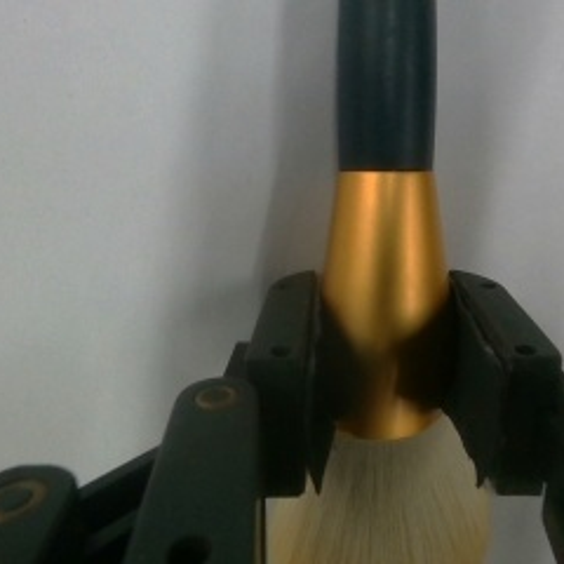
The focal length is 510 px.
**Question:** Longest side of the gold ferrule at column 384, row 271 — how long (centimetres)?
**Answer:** 4.2 centimetres.

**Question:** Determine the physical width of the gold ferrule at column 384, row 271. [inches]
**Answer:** 0.8 inches.

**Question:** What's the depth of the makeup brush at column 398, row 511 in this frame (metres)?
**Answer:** 0.088 metres.

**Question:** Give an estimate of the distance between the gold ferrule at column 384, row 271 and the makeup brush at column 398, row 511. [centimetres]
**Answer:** 4.2 centimetres.

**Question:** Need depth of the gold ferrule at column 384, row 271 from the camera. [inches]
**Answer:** 3.1 inches.

